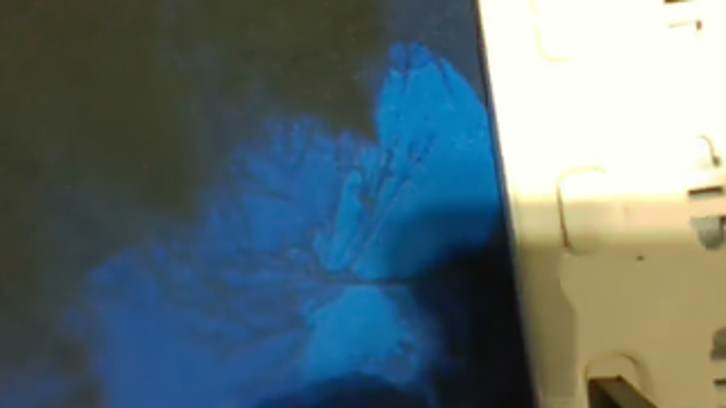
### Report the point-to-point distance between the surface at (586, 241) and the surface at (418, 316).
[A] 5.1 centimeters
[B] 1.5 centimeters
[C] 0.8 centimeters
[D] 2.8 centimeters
A

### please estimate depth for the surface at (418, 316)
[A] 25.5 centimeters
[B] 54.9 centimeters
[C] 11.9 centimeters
A

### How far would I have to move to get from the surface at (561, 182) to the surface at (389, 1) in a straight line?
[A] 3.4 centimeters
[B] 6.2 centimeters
B

